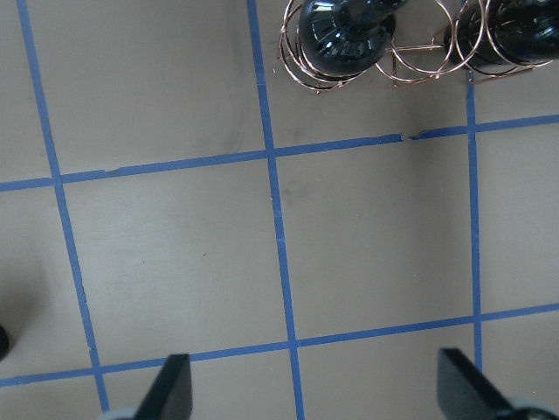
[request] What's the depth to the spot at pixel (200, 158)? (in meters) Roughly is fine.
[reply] I'd estimate 0.47 meters.
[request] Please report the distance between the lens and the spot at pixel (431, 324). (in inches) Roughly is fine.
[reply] About 20 inches.
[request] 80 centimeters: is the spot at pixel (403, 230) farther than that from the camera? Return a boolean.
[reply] False
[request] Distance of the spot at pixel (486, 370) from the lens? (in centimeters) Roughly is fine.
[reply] 53 centimeters.
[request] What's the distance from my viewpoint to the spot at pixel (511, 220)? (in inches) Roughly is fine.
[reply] 20 inches from the camera.
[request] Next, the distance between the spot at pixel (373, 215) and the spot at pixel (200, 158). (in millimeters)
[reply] I'd say 215 millimeters.
